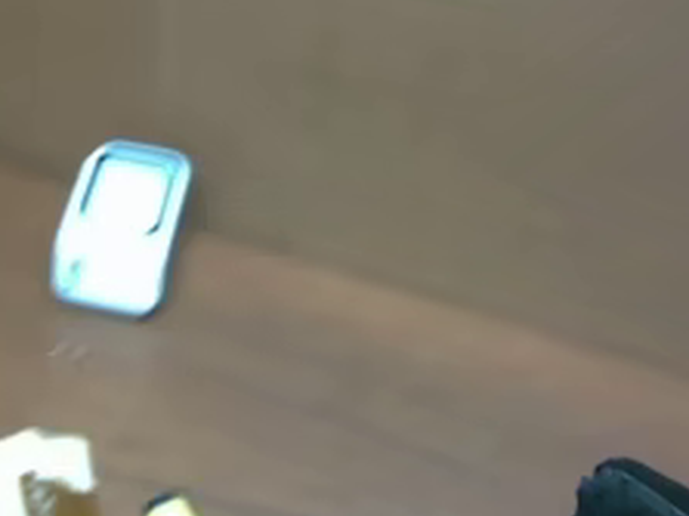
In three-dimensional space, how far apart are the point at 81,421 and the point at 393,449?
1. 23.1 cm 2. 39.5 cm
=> 1
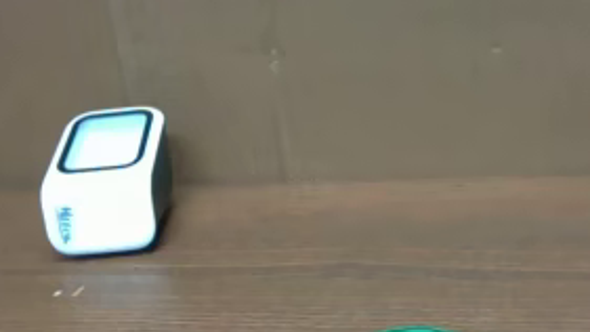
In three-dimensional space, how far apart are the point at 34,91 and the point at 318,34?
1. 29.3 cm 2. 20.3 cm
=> 1
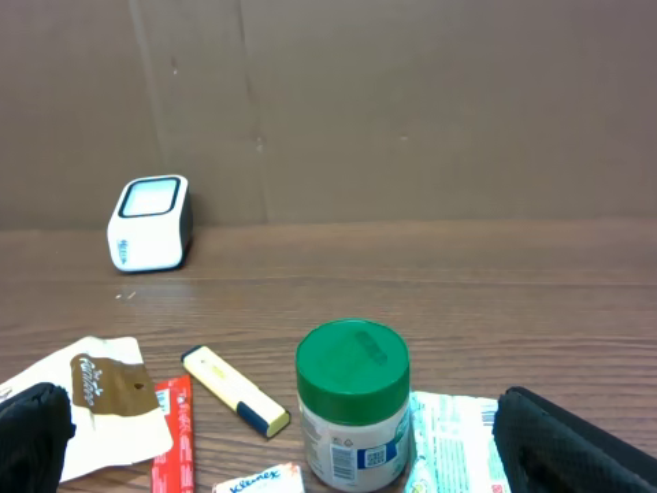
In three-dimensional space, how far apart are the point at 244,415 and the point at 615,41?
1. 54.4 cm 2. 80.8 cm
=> 1
